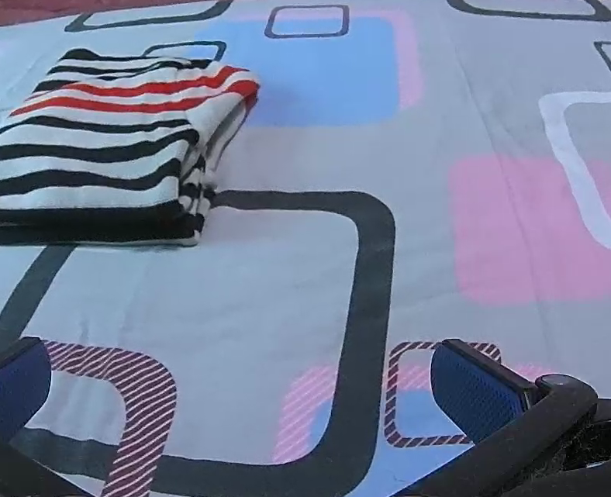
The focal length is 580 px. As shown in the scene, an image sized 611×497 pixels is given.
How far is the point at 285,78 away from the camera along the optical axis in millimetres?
604

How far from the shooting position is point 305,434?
298 millimetres

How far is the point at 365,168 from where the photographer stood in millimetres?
471

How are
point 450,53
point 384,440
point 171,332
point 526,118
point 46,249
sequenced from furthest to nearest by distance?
point 450,53 > point 526,118 > point 46,249 > point 171,332 > point 384,440

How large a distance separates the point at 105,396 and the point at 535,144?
16.00 inches

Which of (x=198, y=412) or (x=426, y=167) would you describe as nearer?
(x=198, y=412)

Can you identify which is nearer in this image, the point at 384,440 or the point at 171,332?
the point at 384,440

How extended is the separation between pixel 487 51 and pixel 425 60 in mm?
85

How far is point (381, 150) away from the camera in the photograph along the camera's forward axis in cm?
49.1

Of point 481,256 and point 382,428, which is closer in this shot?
point 382,428

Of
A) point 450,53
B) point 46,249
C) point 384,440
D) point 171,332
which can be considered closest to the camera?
point 384,440

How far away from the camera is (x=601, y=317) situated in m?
0.346

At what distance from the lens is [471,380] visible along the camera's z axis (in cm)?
11.2

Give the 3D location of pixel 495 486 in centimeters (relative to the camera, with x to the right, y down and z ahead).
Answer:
(2.5, 3.1, 6.8)

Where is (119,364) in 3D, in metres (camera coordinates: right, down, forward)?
(-0.112, 0.072, 0.335)

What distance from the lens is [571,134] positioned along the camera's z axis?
0.497 meters

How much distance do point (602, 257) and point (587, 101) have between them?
235 mm

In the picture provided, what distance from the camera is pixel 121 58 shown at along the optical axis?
0.633m

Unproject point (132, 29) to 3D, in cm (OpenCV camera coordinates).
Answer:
(-24.3, -31.0, 75.4)

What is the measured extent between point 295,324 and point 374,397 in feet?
0.230

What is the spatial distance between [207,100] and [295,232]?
17.8 cm

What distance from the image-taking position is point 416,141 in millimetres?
494

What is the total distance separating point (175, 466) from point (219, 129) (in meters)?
0.316
